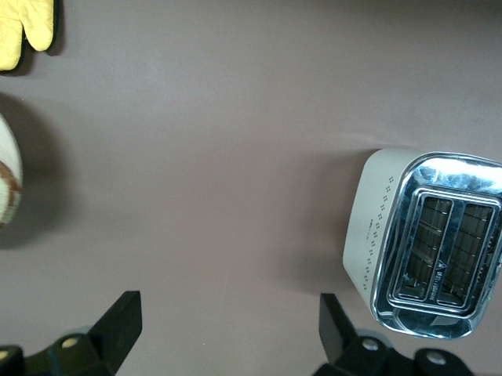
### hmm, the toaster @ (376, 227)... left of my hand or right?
right

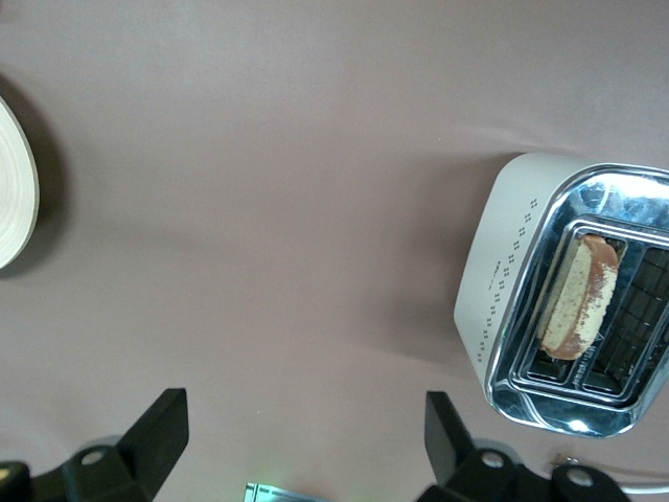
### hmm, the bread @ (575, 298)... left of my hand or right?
right

